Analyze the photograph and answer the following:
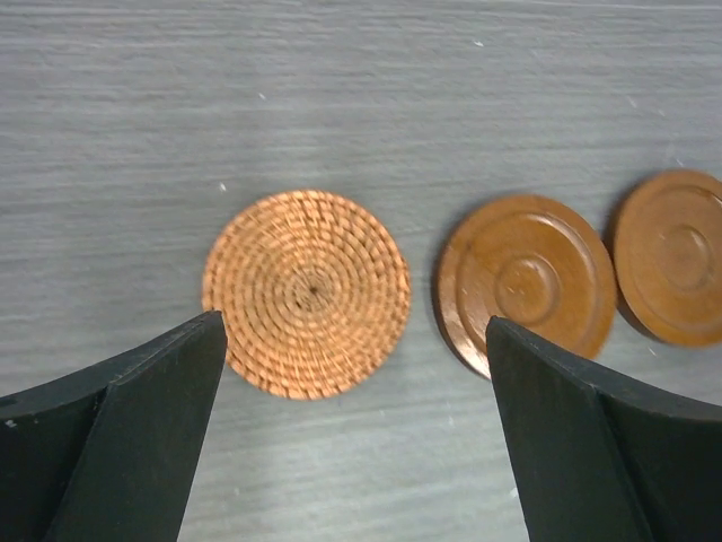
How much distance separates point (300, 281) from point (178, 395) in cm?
12.0

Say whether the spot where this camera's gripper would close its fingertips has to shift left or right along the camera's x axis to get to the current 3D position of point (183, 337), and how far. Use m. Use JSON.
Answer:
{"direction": "left", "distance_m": 0.045}

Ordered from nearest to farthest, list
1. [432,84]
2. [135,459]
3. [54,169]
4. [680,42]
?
1. [135,459]
2. [54,169]
3. [432,84]
4. [680,42]

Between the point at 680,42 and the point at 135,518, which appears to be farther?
the point at 680,42

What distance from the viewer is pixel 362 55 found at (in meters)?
0.247

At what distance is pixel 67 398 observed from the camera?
0.076 metres

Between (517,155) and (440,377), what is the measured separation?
0.138 meters

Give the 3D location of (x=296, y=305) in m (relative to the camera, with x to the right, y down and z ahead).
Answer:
(-0.033, 0.017, 0.226)

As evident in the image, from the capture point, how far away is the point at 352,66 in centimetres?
24.6

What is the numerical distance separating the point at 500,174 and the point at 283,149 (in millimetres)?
125

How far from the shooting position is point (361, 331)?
0.757 feet

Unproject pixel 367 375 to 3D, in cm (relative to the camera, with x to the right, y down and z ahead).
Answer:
(0.3, 5.3, 23.0)

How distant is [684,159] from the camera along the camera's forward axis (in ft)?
0.934

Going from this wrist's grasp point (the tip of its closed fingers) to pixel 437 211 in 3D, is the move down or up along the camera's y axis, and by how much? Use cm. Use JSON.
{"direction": "up", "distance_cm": 5.1}

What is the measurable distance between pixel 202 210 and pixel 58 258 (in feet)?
0.233

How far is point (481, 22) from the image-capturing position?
26.3 cm

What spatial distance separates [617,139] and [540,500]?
250mm

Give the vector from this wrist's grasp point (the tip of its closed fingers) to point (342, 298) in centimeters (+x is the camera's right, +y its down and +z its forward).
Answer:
(-0.8, -0.4, 8.1)

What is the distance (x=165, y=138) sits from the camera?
0.735 feet

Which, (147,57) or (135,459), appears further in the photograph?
(147,57)

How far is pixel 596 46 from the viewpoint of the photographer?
0.278 meters

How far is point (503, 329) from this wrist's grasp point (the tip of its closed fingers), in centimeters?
4.8

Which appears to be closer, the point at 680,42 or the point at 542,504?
the point at 542,504

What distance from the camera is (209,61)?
0.231 metres

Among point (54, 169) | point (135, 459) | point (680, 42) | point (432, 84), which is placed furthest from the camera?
point (680, 42)

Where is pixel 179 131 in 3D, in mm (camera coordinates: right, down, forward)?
(-93, -72, 226)

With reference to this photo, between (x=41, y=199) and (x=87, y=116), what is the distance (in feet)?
0.152
